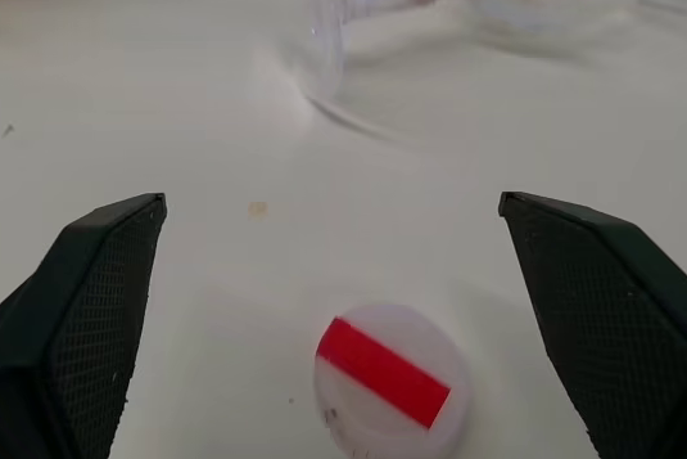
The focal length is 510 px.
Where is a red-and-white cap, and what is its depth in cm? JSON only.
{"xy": [391, 382], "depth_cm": 12.6}
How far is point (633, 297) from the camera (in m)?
0.066
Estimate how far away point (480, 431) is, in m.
0.123
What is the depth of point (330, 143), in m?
0.193
